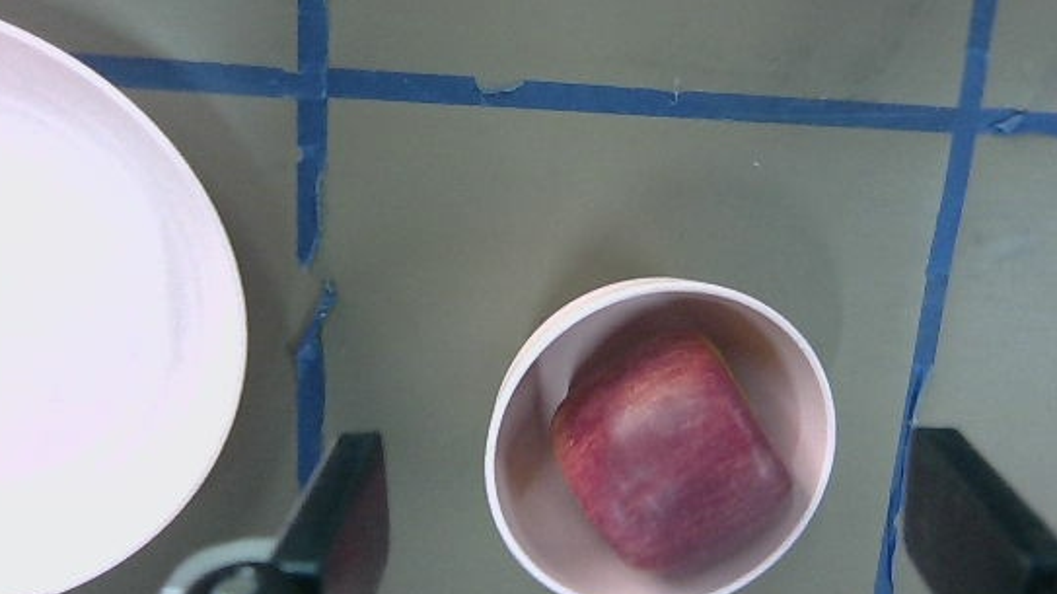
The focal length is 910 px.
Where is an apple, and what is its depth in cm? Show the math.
Location: (668, 462)
Edge pixels: (579, 500), (747, 406)
Span in the image = √((747 − 579)² + (500 − 406)²) = 193 px
True span ≈ 6.0 cm
Depth = focal length × true span / span in the image = 910 × 6.0 / 193 = 28.3 cm
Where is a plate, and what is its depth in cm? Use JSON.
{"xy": [92, 312], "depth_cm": 29.5}
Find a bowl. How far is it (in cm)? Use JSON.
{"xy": [544, 524], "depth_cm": 30.7}
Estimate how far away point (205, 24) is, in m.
0.286
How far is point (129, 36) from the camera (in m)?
0.282
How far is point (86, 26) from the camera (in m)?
0.280
